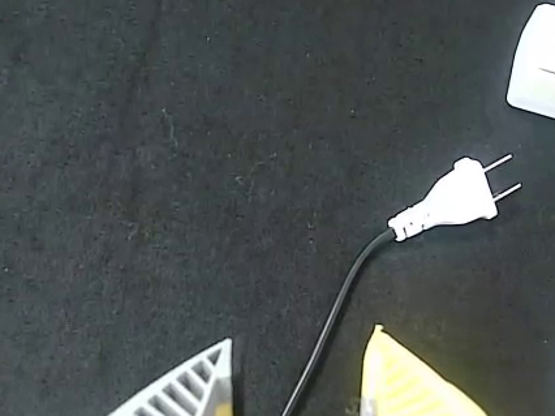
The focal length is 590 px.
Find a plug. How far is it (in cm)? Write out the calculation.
Location: (460, 200)
Edge pixels: (447, 174), (460, 225)
Size in the image = sqrt((460 - 447)^2 + (225 - 174)^2) = 53 px
Actual size: about 1.9 cm
Distance from the camera = focal length * actual size / size in the image = 590 * 1.9 / 53 = 21.2 cm
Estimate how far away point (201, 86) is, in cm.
24.7
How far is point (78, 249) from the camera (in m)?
0.21
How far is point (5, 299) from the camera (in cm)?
20.5
